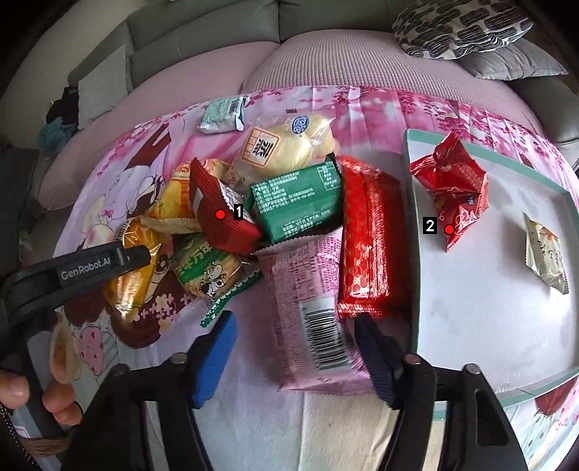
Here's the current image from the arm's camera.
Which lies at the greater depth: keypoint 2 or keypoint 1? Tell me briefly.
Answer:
Keypoint 2 is the farther one.
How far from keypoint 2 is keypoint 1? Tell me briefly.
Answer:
Roughly 16.0 cm.
